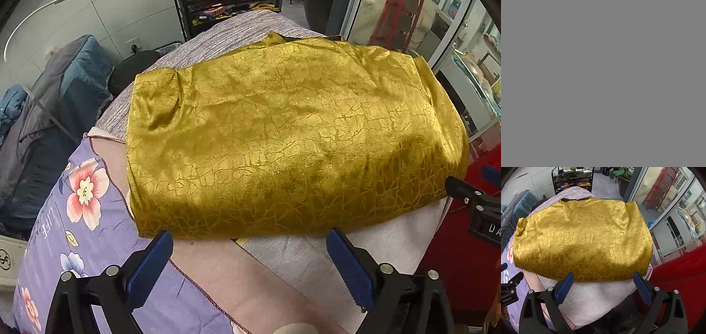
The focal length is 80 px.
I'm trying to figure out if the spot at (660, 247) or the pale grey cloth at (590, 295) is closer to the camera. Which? pale grey cloth at (590, 295)
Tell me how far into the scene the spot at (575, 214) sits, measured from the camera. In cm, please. 19.6
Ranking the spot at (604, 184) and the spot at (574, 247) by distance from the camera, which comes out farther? spot at (604, 184)
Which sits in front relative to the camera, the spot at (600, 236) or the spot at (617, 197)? spot at (600, 236)
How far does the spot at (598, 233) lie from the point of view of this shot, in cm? 18.7
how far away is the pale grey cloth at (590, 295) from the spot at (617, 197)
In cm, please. 238.1
